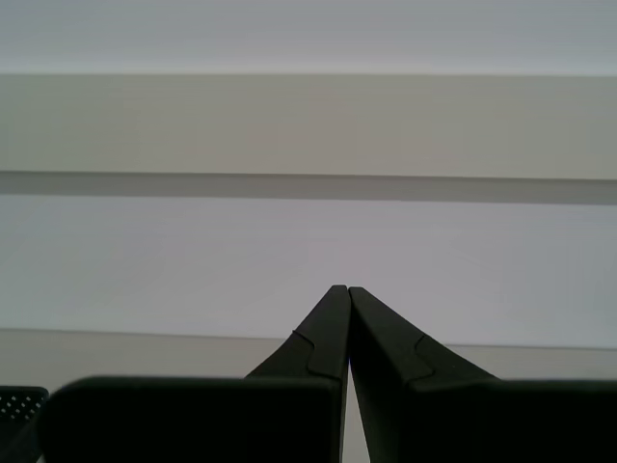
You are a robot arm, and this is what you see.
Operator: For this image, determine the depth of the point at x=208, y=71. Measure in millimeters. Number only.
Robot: 466
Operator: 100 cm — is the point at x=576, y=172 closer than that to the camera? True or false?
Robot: True
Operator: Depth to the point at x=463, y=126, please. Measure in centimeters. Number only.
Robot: 45
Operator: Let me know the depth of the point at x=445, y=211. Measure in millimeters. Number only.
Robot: 533
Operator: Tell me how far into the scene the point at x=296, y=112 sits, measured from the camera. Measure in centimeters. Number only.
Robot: 45
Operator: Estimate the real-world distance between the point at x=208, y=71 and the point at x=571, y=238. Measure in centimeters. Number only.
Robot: 56
